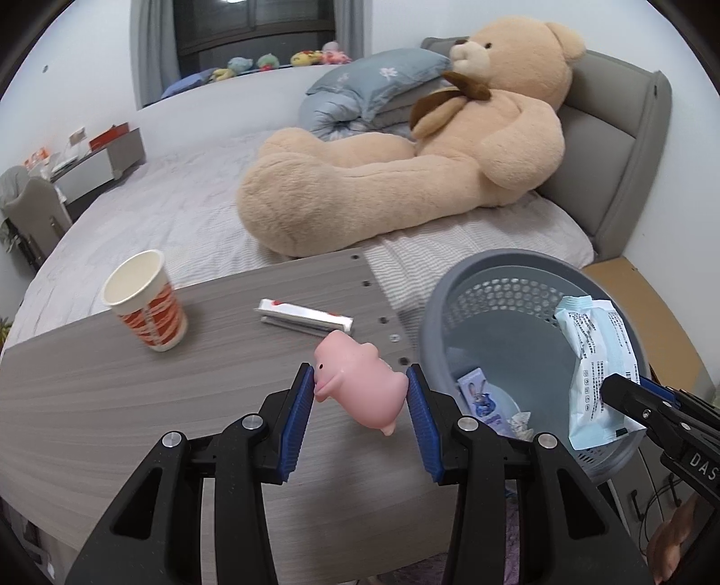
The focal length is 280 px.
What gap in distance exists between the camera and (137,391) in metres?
0.187

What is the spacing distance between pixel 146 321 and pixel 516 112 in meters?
0.809

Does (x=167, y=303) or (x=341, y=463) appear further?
(x=167, y=303)

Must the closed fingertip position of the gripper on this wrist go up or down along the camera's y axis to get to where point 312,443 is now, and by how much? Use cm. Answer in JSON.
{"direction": "down", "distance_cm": 6.5}

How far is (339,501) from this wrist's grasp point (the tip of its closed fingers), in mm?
98

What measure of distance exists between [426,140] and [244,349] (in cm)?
70.7

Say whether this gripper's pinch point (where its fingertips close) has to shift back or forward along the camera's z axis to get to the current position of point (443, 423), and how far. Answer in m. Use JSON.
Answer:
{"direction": "back", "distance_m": 0.052}

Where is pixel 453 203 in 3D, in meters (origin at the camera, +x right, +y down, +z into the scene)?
(0.189, -0.199, 0.516)

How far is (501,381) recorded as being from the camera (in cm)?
41.7

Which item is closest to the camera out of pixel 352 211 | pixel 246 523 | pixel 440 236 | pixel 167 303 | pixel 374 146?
pixel 246 523

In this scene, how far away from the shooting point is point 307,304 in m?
0.266

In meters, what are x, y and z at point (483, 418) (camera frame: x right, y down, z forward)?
(0.182, 0.173, 0.353)

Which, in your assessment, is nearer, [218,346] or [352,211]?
[218,346]

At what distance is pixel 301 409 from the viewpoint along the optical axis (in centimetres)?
9.2

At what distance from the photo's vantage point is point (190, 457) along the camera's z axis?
0.061m

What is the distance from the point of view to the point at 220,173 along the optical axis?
2.727ft

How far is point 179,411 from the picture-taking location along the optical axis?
0.595 ft

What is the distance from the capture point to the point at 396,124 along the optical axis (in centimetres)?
95.4

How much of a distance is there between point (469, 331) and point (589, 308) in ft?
0.675

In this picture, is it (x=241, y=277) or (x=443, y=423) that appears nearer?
(x=443, y=423)

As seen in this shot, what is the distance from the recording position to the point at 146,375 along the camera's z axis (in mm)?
200

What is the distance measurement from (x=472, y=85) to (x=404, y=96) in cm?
37.8

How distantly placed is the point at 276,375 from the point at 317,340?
0.049 m

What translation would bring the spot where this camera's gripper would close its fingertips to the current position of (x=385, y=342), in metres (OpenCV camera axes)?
(0.022, 0.000, 0.106)

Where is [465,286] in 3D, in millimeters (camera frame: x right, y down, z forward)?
(111, -16, 278)

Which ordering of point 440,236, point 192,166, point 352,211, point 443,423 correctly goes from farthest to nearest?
point 192,166
point 440,236
point 352,211
point 443,423

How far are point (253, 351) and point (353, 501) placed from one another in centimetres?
14.9
